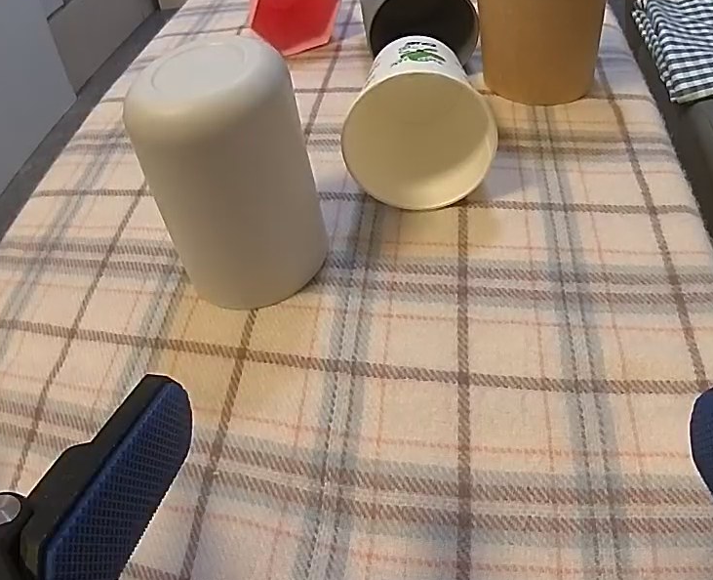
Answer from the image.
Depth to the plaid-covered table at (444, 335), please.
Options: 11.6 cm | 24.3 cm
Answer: 24.3 cm
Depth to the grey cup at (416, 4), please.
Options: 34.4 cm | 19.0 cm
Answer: 34.4 cm
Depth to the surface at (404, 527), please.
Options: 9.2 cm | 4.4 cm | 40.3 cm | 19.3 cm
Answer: 19.3 cm
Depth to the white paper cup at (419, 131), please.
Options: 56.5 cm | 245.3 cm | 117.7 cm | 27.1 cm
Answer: 27.1 cm
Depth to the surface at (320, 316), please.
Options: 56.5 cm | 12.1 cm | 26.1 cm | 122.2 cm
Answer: 26.1 cm
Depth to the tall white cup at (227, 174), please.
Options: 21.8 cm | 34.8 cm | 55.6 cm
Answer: 21.8 cm
